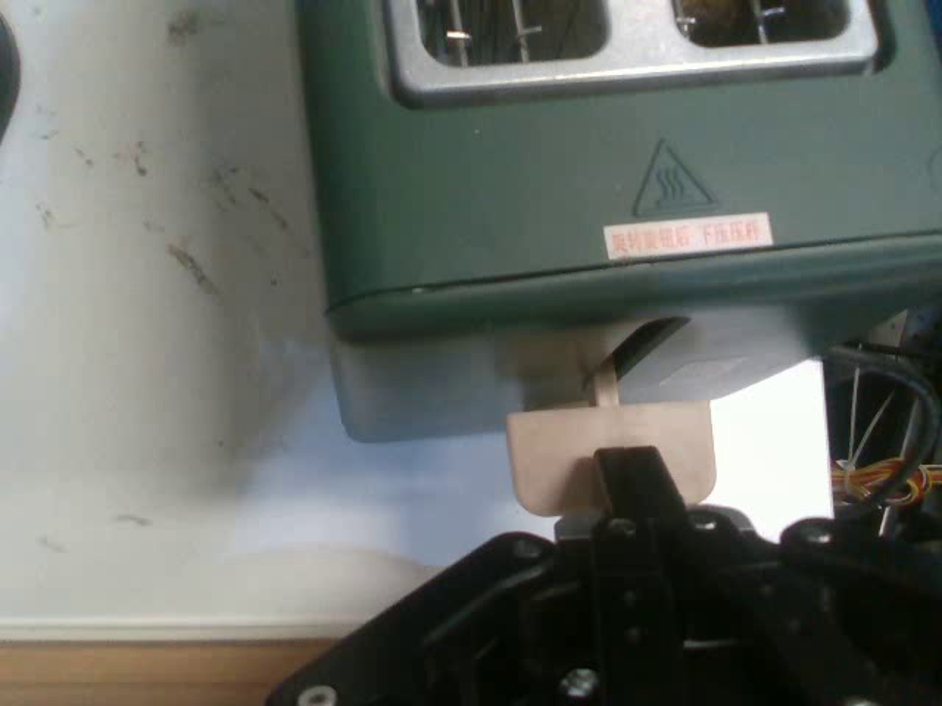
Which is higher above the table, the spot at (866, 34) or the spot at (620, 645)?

spot at (620, 645)

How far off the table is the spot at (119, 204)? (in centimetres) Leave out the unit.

0.0

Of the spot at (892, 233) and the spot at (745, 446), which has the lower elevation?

spot at (745, 446)

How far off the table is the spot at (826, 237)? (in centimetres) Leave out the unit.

15.9

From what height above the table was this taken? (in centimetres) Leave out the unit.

30.3

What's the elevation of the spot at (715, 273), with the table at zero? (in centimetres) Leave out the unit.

15.7

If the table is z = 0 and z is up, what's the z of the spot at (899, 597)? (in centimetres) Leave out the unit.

17.9

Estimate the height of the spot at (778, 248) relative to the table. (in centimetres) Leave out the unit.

15.9

